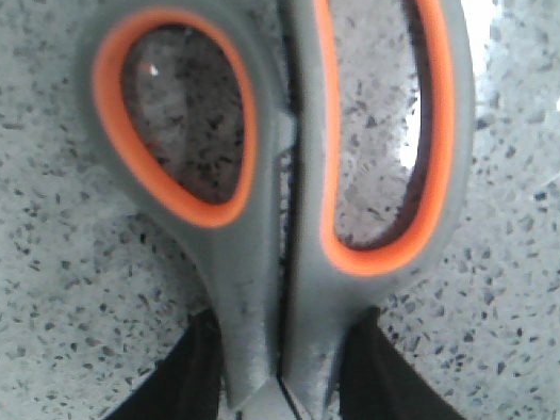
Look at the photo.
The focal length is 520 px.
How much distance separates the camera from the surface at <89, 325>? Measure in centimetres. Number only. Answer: 12.9
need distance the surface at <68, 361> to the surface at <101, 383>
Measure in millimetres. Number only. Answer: 10
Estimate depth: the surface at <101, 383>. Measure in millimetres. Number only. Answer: 133
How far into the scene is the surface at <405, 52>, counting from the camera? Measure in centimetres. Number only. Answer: 10.8
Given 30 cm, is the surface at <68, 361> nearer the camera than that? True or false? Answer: true
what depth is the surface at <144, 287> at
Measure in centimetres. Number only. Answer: 12.6
